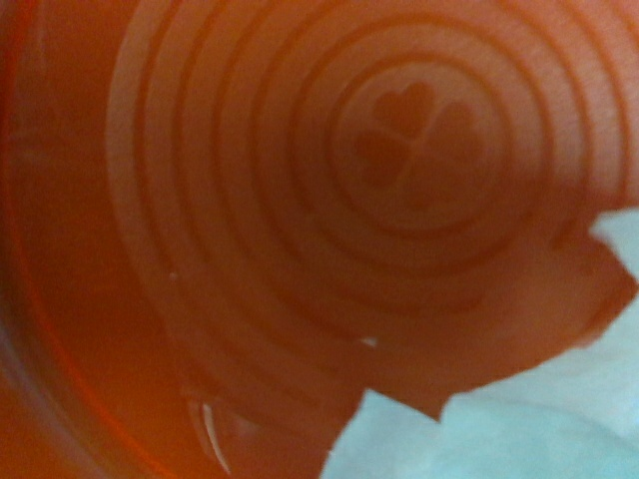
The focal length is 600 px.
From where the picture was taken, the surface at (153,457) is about 4.4 inches away.
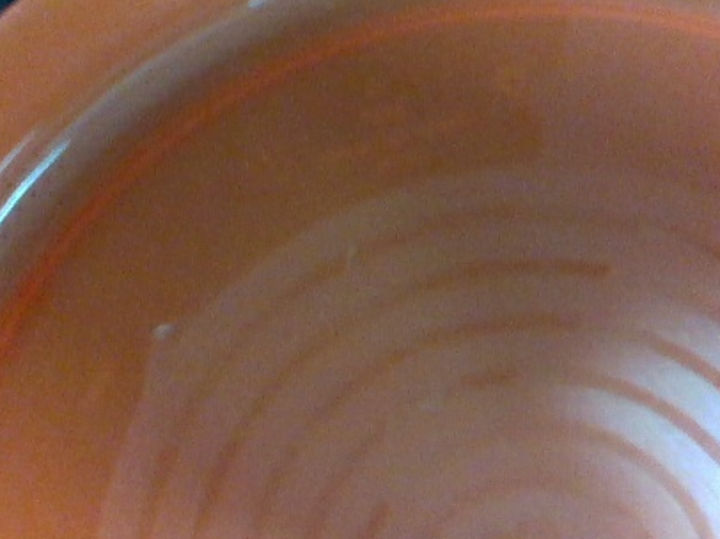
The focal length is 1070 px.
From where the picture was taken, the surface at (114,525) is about 5.4 inches away.
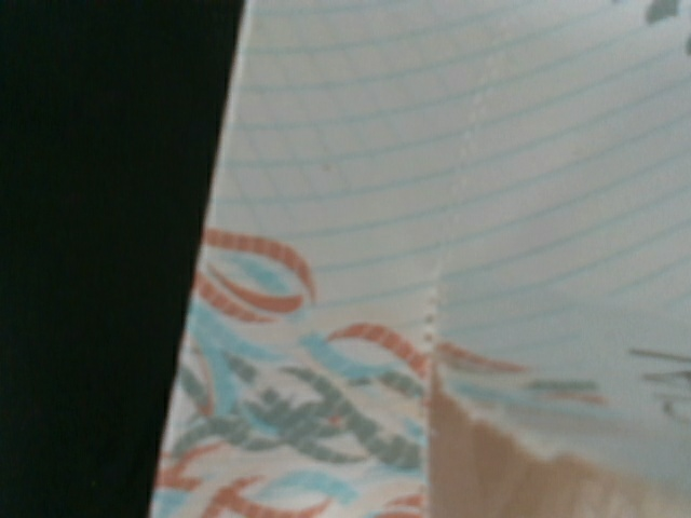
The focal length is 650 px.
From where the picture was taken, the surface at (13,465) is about 6.6 inches away.
